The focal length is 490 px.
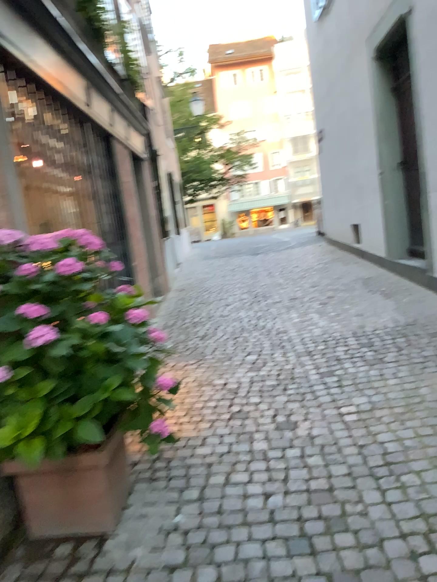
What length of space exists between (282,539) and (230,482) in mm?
477

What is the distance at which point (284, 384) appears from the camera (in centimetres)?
352

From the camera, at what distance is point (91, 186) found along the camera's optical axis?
174 inches

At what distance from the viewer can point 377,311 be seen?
4.92 metres

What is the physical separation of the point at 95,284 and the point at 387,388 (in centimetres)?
200

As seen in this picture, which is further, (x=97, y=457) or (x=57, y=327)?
(x=97, y=457)

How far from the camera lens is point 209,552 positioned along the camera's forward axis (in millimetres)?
1919

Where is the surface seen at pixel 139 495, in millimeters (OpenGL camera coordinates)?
(-380, -1019, -2354)

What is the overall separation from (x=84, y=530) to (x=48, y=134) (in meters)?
2.55

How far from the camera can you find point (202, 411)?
3.23 m

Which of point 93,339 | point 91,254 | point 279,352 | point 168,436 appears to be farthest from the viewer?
point 279,352

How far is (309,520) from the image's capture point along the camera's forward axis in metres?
2.03

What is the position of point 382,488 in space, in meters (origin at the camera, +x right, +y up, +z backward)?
(0.73, -0.91, -2.17)

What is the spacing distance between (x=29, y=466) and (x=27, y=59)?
8.23ft

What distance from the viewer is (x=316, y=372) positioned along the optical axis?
3646 mm

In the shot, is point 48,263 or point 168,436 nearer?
point 48,263

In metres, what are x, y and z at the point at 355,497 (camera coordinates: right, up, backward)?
(0.60, -0.94, -2.14)

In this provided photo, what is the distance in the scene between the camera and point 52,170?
3387 mm

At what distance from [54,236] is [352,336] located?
293 cm

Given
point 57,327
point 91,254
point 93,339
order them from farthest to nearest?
point 91,254 → point 93,339 → point 57,327

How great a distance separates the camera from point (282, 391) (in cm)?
341

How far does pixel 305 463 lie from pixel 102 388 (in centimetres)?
114

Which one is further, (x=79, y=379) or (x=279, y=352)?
(x=279, y=352)
